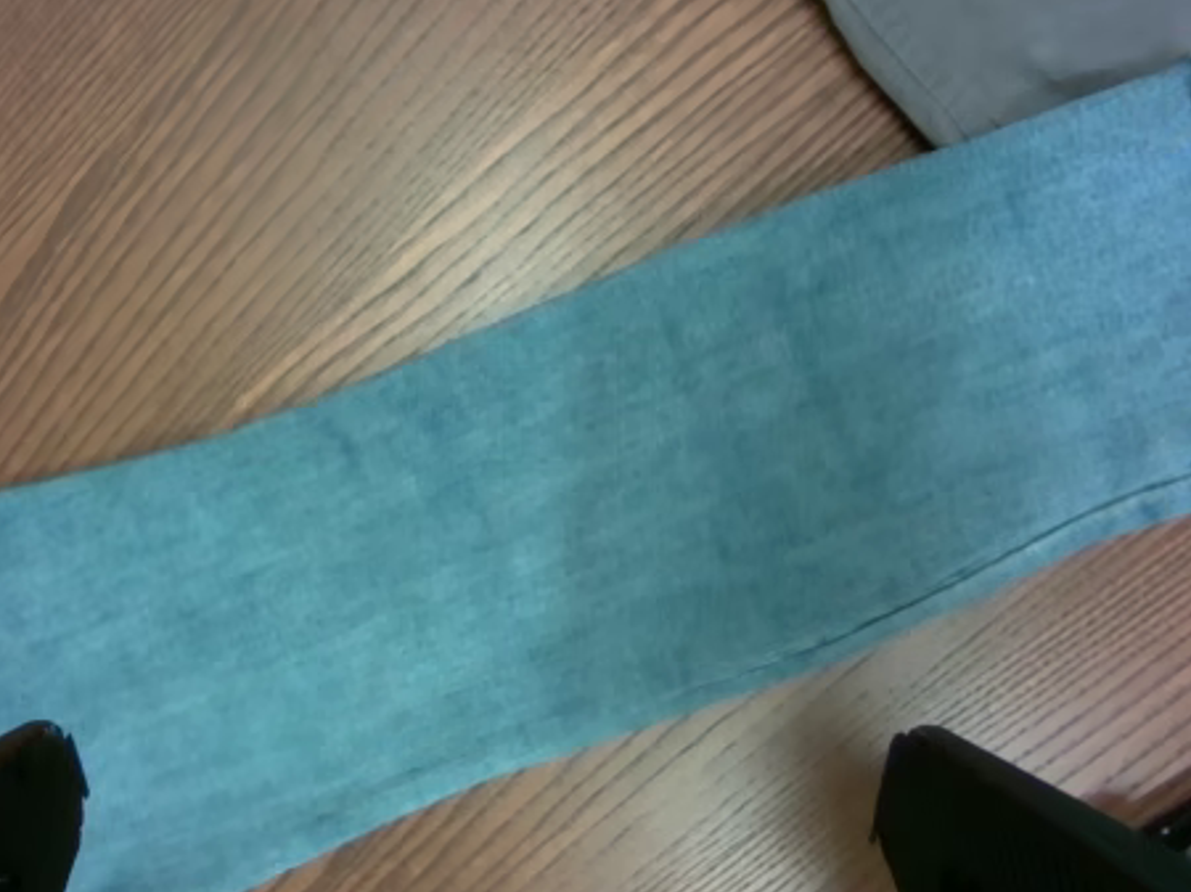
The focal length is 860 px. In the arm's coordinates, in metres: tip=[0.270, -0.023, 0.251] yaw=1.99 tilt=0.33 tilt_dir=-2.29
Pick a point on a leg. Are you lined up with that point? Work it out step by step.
Leg: at (565, 514)
Where the gripper would land: (573, 462)
Error right in the image ~ -0.003 m
Error up in the image ~ -0.023 m
Image right, in the arm's axes = (cos(yaw), sin(yaw)) = (cos(1.99), sin(1.99)) = (-0.407, 0.913)
Image up, in the arm's axes = (-sin(yaw), cos(yaw)) = (-0.913, -0.407)
Move = error right * image right + error up * image up = -0.003 * (-0.407, 0.913) + (-0.023) * (-0.913, -0.407) = (0.022, 0.007) m
New position = tip + move = (0.270, -0.023) + (0.022, 0.007) = (0.292, -0.016) m
Distance to move = sqrt(0.022**2 + 0.007**2) = 0.023 m
Lined up (within 0.02 m)? 0.023 >= 0.02, so no
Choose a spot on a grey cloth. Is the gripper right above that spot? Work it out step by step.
Grey cloth: at (964, 48)
Where the gripper would land: (573, 462)
Error right in the image ~ 0.131 m
Error up in the image ~ 0.150 m
Image right, in the arm's axes = (cos(yaw), sin(yaw)) = (cos(1.99), sin(1.99)) = (-0.407, 0.913)
Image up, in the arm's axes = (-sin(yaw), cos(yaw)) = (-0.913, -0.407)
Move = error right * image right + error up * image up = 0.131 * (-0.407, 0.913) + 0.150 * (-0.913, -0.407) = (-0.190, 0.059) m
New position = tip + move = (0.270, -0.023) + (-0.190, 0.059) = (0.080, 0.036) m
Distance to move = sqrt((-0.190)**2 + 0.059**2) = 0.199 m
Lined up (within 0.02 m)? 0.199 >= 0.02, so no
